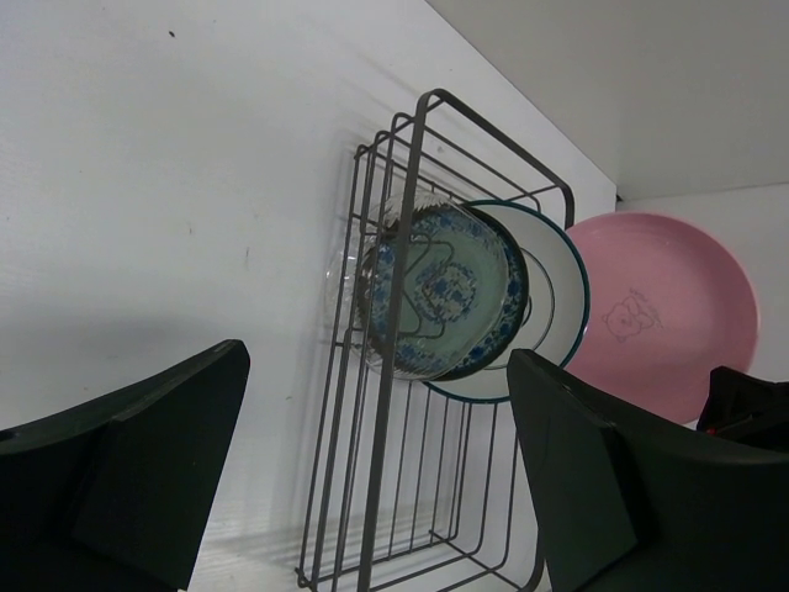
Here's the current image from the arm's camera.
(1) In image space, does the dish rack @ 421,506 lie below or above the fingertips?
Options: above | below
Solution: below
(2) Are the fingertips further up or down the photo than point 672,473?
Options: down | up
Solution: up
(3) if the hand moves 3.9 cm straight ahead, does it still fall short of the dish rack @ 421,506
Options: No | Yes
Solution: Yes
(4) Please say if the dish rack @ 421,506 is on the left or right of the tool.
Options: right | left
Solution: right
